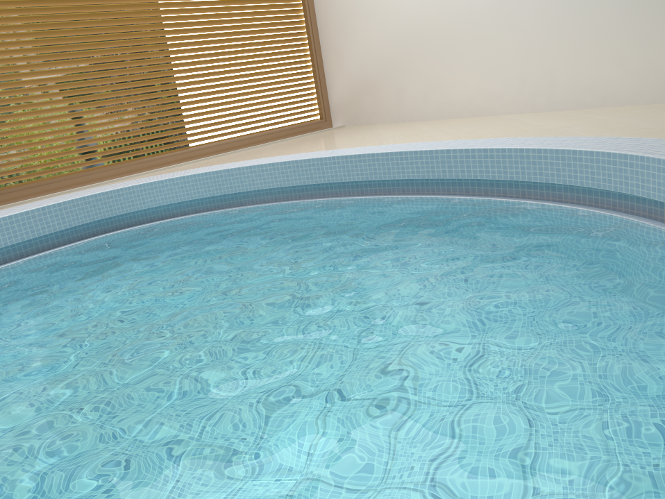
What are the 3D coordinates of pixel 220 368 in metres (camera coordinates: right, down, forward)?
(-0.39, 0.41, 2.15)

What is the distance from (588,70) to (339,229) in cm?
329

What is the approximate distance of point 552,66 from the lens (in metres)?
5.84

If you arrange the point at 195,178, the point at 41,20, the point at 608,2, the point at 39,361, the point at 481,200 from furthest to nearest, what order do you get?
the point at 41,20 → the point at 608,2 → the point at 195,178 → the point at 481,200 → the point at 39,361

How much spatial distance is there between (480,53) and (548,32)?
747mm

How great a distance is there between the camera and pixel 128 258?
3.92 m

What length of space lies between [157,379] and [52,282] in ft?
6.08

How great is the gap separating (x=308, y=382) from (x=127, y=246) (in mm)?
2713

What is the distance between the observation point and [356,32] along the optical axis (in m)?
7.40

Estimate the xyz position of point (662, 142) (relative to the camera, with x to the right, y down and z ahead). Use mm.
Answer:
(1664, -539, 3097)

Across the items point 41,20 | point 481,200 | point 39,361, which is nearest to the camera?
point 39,361

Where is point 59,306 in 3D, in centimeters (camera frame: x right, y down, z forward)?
(-139, 29, 315)

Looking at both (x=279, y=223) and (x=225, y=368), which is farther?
(x=279, y=223)

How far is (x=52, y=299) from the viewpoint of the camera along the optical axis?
3290mm

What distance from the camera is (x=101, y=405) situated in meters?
2.01

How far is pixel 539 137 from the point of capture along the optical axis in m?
3.90

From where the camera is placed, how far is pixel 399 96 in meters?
7.22

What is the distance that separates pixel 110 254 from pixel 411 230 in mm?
2026

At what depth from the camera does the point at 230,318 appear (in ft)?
8.53

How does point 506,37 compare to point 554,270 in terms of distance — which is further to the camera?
point 506,37

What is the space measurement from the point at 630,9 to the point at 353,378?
4.79 m

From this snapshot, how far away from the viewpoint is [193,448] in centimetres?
168

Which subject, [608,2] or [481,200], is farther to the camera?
[608,2]
